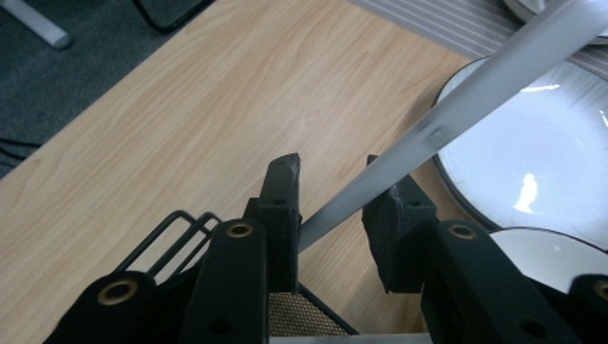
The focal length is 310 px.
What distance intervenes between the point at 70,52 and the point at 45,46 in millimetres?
111

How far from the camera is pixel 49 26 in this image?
1.160 meters

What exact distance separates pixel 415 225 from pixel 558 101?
0.999ft

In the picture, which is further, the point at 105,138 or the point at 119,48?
the point at 119,48

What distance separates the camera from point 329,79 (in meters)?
0.324

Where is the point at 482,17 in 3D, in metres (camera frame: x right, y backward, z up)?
(0.204, -0.353, 0.177)

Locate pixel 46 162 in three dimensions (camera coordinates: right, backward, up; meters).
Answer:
(-0.245, -0.294, 0.010)

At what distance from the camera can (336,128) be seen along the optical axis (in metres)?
0.301

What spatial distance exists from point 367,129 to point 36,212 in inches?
12.18

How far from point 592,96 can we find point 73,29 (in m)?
1.558

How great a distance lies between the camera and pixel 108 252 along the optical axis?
25.9cm

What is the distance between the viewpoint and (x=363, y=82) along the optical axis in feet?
1.055

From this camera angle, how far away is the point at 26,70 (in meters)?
1.126

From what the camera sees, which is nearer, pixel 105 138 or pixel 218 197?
pixel 218 197

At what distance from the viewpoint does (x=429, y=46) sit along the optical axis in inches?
13.33

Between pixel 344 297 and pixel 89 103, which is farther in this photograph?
pixel 89 103

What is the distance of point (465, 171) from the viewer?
0.264 meters
